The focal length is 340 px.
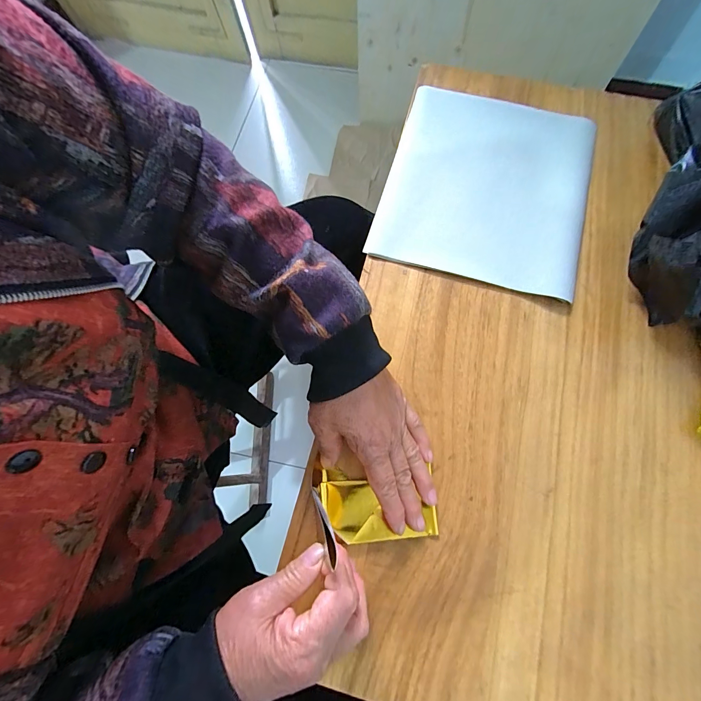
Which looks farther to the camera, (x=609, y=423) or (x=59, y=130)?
(x=609, y=423)

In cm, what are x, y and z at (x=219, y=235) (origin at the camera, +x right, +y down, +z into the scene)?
(-9.2, -8.3, 24.9)

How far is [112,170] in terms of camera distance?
209mm

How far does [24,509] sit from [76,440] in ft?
0.121

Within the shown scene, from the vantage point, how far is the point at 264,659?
0.711ft

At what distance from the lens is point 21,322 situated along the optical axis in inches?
6.69

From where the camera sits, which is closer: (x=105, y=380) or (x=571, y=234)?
(x=105, y=380)

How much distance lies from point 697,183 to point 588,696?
425 mm

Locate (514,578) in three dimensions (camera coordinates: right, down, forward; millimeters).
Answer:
(137, 188, 284)

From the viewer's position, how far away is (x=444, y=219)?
0.375 meters

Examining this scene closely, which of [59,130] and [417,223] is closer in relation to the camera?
[59,130]

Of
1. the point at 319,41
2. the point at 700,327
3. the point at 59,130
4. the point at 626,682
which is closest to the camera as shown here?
the point at 59,130

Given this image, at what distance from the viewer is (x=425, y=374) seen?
33.3 cm

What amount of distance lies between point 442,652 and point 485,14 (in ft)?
3.591

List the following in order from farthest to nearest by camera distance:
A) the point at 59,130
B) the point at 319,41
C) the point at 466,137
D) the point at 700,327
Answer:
the point at 319,41 → the point at 466,137 → the point at 700,327 → the point at 59,130

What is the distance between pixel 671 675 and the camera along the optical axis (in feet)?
0.851

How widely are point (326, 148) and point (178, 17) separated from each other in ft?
1.726

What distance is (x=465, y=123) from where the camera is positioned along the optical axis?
402mm

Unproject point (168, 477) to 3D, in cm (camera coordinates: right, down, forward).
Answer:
(-14.8, 10.4, 29.4)

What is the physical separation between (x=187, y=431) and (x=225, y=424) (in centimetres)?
6.7

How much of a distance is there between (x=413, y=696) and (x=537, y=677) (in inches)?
3.78

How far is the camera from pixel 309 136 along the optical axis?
1018 mm

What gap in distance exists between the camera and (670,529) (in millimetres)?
283
